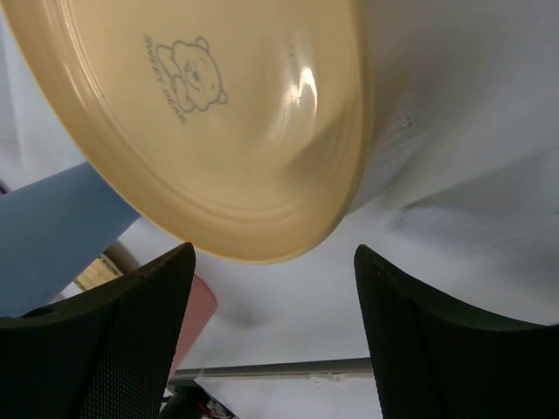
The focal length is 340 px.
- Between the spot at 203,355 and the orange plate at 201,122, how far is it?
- The straight-line distance between the orange plate at 201,122 and the spot at 203,355 is 34.5 centimeters.
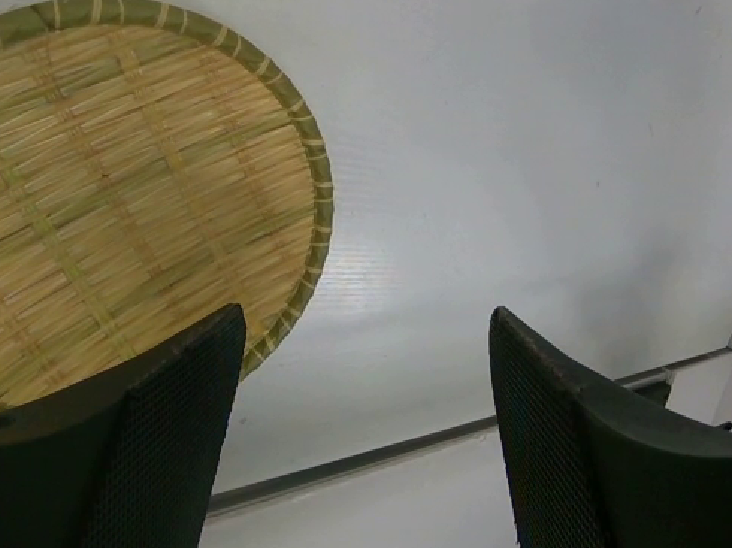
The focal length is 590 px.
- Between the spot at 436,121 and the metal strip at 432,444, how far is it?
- The straight-line distance between the metal strip at 432,444 and the spot at 436,121 is 23.9 centimeters.
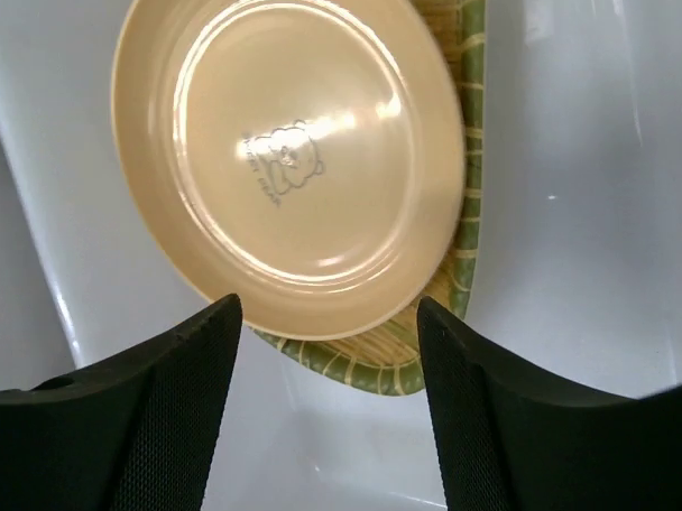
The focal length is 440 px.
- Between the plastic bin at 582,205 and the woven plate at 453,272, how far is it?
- The straight-line distance between the woven plate at 453,272 and the plastic bin at 582,205 is 6.3 centimeters.
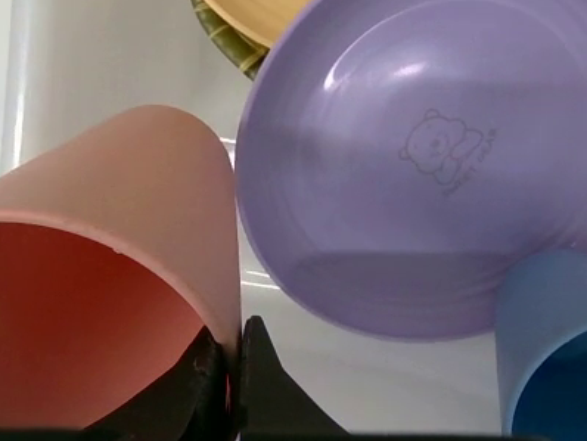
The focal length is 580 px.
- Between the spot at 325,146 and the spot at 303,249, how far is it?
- The straight-line distance between the spot at 303,249 and the spot at 325,146 is 5.3 centimeters.
